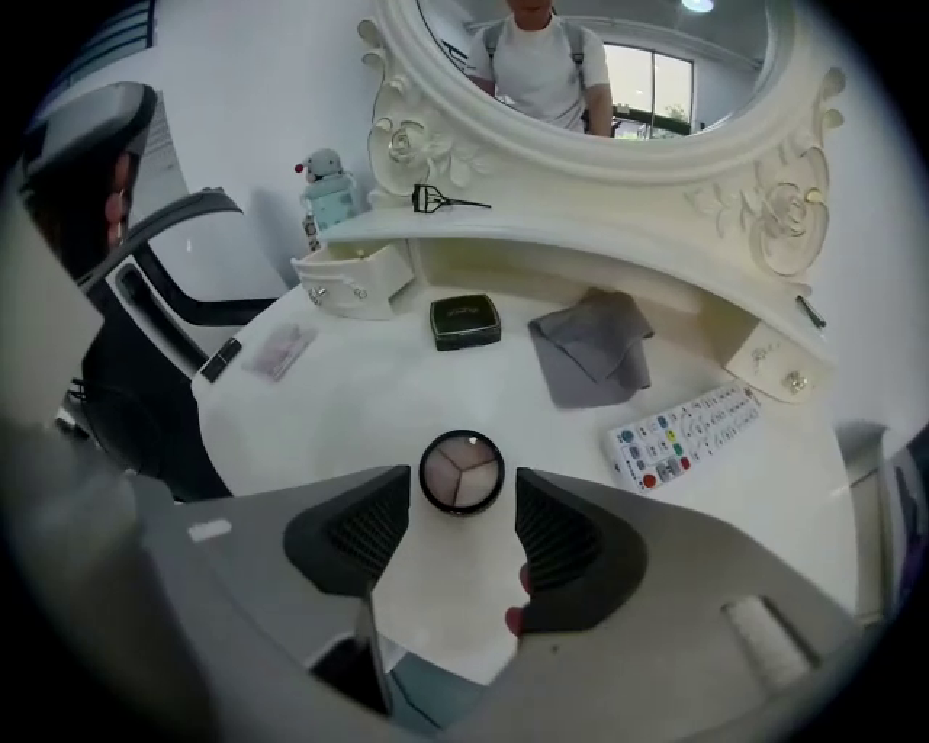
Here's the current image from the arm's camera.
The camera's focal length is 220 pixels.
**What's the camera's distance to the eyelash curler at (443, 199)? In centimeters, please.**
24.2cm

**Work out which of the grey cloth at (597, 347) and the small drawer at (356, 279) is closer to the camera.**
The grey cloth

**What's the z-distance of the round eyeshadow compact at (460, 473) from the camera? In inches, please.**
4.6in

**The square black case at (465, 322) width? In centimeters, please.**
6.4cm

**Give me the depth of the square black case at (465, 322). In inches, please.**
8.1in

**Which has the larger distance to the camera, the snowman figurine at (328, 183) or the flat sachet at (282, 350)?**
The snowman figurine

